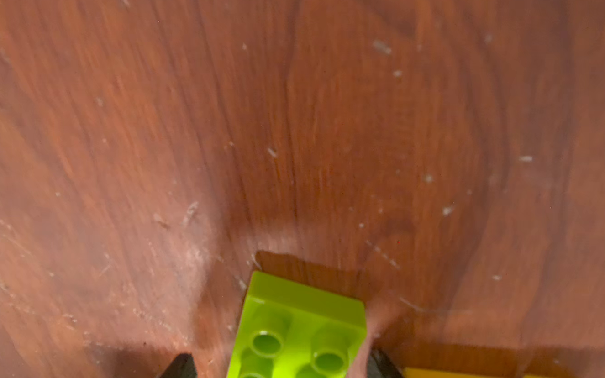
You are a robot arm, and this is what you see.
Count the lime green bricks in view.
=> One
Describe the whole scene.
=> A lime green toy brick with round studs sits near the bottom of the view on a scuffed, reddish-brown wood-grain surface. Dark gripper tips show on either side of it, and part of a yellow-orange object peeks in at the bottom right.
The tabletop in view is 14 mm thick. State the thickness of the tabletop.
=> The tabletop is 14 mm thick.
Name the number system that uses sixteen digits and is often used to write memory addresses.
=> Hexadecimal
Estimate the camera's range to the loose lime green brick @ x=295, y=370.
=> About 8.2 centimeters
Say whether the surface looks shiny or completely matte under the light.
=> Somewhat shiny
